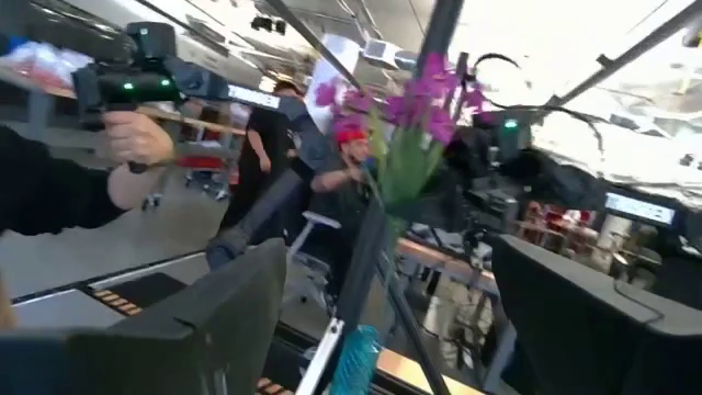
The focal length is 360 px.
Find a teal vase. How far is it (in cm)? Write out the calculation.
Location: (353, 357)
Endpoints: (339, 356), (377, 367)
Span in pixels = √((377 − 339)² + (367 − 356)²) = 40 px
True span ≈ 5.8 cm
Distance = focal length × true span ÷ span in pixels = 360 × 5.8 ÷ 40 = 52.2 cm
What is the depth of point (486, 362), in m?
2.14
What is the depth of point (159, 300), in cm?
224.5
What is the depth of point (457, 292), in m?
3.06
